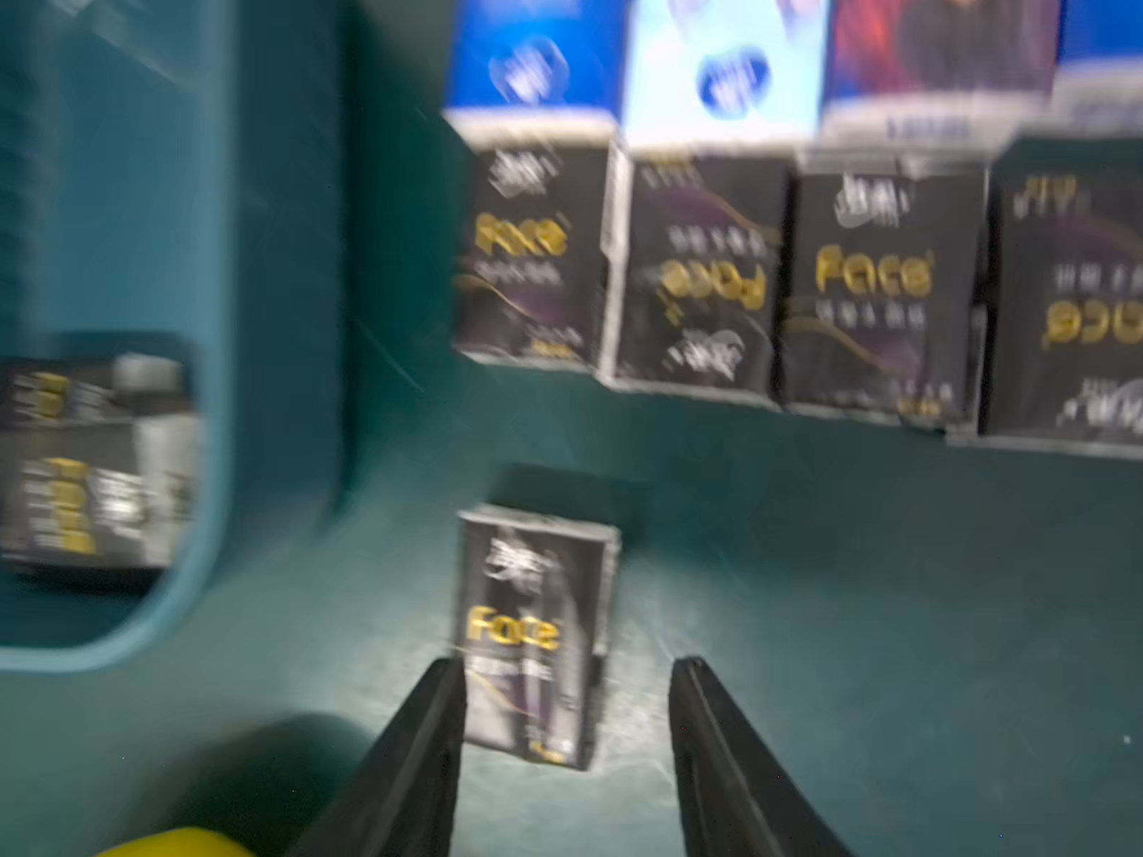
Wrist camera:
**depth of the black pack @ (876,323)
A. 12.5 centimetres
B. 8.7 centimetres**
A

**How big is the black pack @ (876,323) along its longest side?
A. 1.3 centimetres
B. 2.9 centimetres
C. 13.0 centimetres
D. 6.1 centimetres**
D

